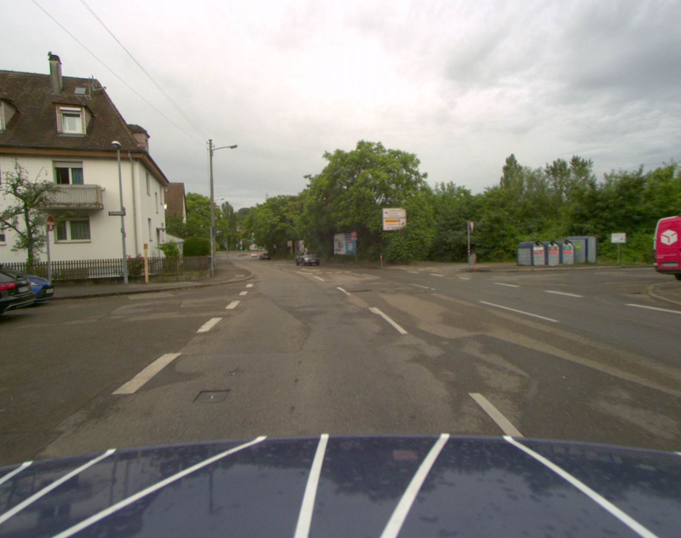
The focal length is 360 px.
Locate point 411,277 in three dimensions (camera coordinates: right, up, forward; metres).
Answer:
(3.86, -0.48, 19.88)

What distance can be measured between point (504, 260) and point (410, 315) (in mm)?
25999

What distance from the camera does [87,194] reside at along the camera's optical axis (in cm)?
1713

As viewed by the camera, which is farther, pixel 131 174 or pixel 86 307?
pixel 131 174

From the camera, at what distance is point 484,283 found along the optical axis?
53.8 ft

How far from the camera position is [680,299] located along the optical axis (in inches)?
409

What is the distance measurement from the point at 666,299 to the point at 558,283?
4.80 metres

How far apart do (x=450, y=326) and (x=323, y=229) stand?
38.6 m

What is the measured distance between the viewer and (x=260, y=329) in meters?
7.79

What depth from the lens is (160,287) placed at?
1501cm

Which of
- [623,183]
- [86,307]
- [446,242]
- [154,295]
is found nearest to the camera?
[86,307]

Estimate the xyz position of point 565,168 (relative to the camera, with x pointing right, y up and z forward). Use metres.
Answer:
(20.96, 9.38, 33.96)

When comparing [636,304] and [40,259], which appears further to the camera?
[40,259]

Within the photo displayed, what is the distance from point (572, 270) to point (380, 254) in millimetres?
14900

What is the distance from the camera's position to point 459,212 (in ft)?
125

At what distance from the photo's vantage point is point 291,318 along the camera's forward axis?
9.05 metres

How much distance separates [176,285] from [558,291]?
15.4m

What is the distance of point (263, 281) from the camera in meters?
19.3

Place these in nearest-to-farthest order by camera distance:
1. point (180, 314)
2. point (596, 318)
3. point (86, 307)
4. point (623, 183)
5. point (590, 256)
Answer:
point (596, 318) < point (180, 314) < point (86, 307) < point (590, 256) < point (623, 183)

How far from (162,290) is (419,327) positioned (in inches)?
448

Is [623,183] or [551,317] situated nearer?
[551,317]

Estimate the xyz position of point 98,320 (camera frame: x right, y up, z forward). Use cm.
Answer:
(-627, -132, 899)

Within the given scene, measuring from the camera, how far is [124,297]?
1336 centimetres
